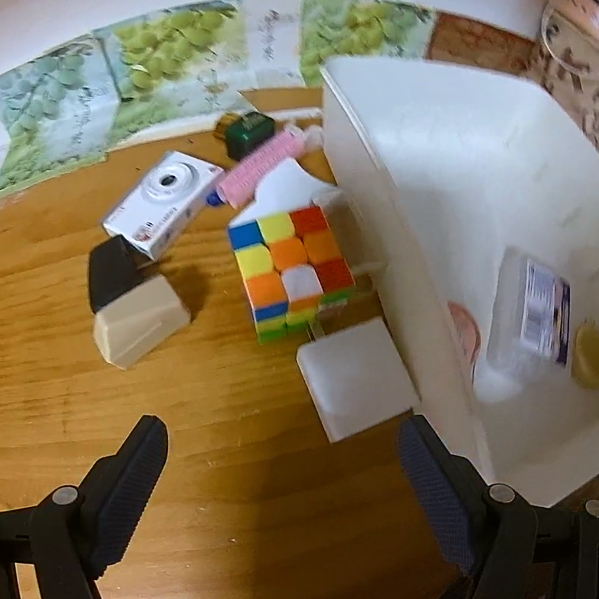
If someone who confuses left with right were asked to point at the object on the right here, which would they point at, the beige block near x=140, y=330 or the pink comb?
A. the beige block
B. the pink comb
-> A. the beige block
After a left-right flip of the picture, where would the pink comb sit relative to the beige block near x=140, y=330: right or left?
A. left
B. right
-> A. left
